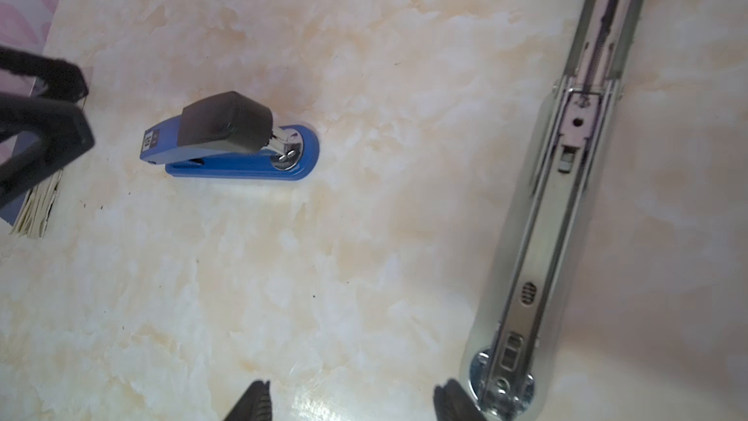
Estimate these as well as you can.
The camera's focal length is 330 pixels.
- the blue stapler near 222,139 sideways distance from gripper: 70 millimeters to the left
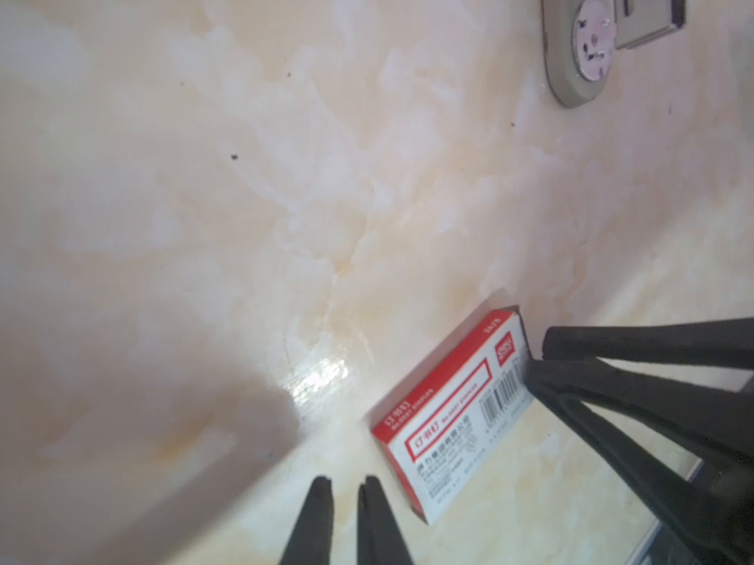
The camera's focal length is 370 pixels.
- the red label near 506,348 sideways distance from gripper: 62 millimeters to the right
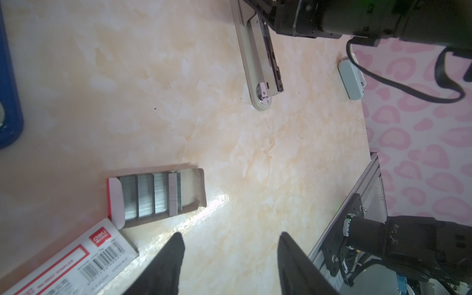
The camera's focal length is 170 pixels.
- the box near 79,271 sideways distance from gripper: 103 millimeters to the left
